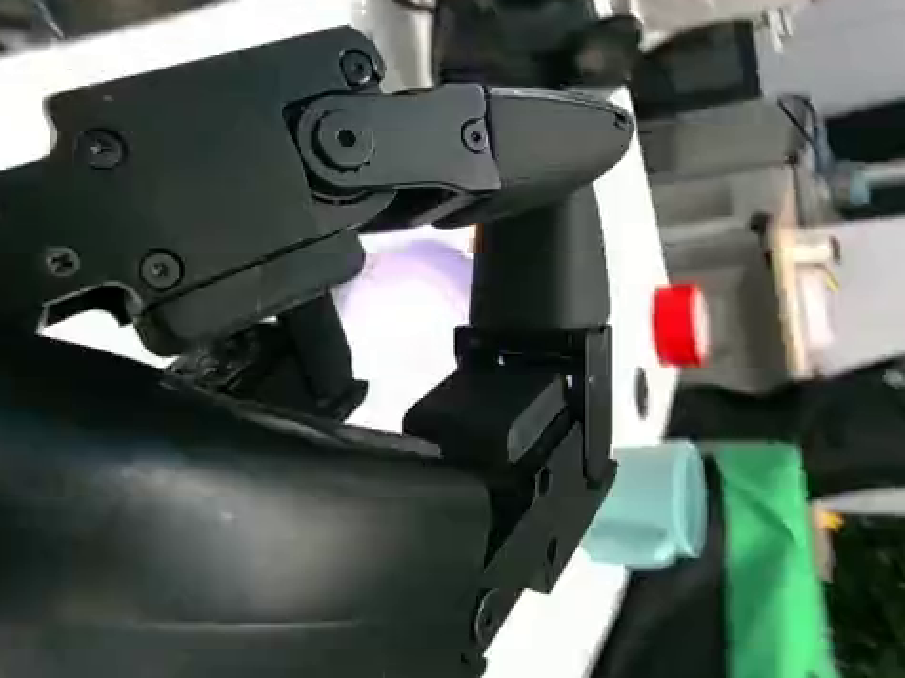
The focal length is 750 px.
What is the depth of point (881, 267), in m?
1.882
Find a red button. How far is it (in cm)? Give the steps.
Location: (679, 324)
Opposite edges: (676, 283), (684, 367)
Size in the image = √((684 - 676)² + (367 - 283)²) = 84 px
Actual size ≈ 9.3 cm
Depth = focal length · actual size / size in the image = 750 · 9.3 / 84 = 83.0 cm
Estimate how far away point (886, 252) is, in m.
1.862
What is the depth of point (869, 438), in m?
1.382
